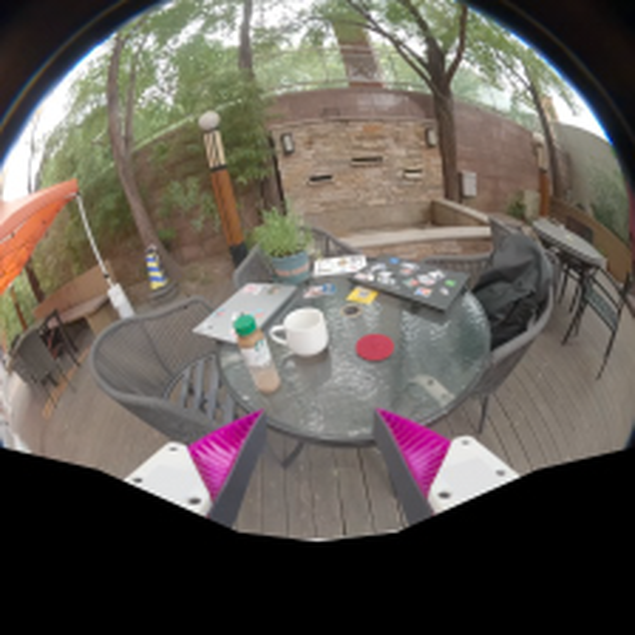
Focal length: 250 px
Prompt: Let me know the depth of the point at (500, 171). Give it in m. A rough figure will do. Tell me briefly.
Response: Depth: 3.2 m.

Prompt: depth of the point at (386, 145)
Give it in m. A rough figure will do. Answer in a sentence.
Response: It's roughly 2.9 m from the lens.

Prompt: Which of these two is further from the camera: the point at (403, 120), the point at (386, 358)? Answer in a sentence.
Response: The point at (403, 120) is further away.

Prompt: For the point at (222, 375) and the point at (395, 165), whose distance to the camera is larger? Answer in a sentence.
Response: That's the point at (395, 165).

